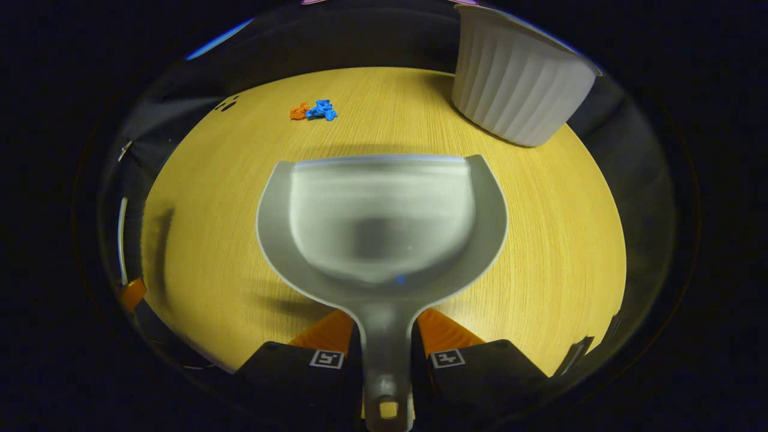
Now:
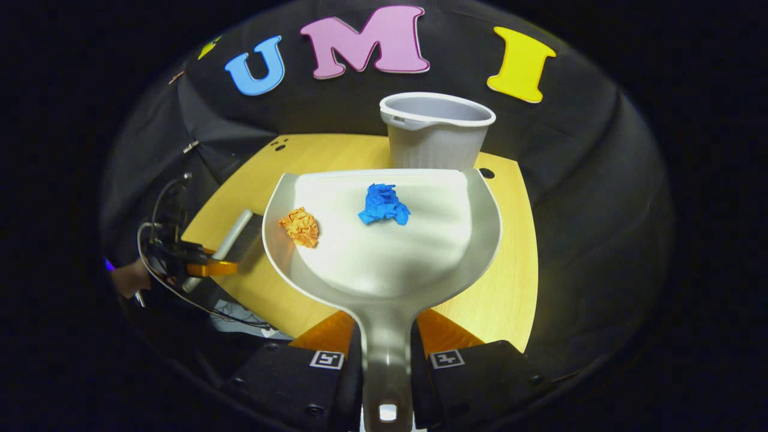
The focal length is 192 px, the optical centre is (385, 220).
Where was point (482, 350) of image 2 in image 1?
on the gripper
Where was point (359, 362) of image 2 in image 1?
on the gripper
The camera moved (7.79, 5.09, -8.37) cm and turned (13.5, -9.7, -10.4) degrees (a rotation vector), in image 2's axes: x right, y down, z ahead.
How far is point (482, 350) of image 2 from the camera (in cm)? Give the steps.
In image 1: it moves with the camera, so can't triangulate
Depth by eye: about 6.1 cm
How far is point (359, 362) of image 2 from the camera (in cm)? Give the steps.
In image 1: it moves with the camera, so can't triangulate
Depth by eye: about 6.6 cm
